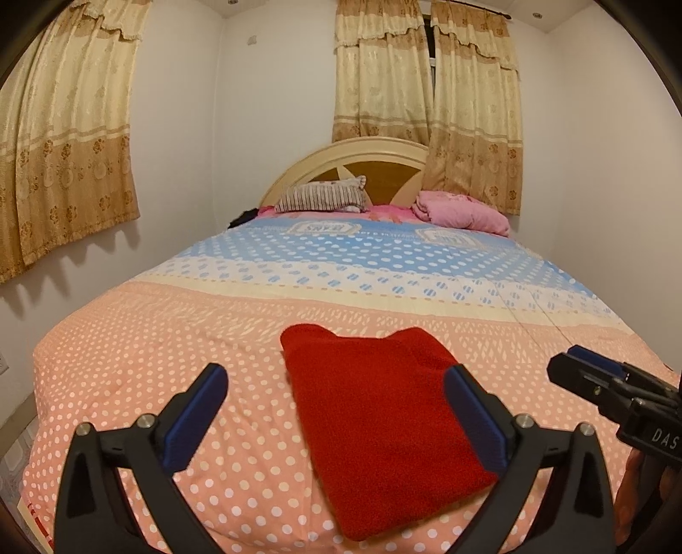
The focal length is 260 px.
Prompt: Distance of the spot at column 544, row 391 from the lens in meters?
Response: approx. 0.26 m

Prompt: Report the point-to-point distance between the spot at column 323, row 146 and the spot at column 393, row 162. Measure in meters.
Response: approx. 0.53 m

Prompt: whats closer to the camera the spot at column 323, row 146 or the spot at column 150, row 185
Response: the spot at column 150, row 185

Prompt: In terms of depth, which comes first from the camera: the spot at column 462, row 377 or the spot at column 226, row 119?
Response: the spot at column 462, row 377

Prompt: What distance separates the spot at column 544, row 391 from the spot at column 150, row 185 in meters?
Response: approx. 2.07 m

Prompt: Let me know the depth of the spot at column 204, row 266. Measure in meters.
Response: approx. 0.70 m

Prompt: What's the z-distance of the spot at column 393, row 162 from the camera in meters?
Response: approx. 1.70 m

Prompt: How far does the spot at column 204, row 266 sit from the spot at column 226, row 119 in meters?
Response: approx. 1.89 m

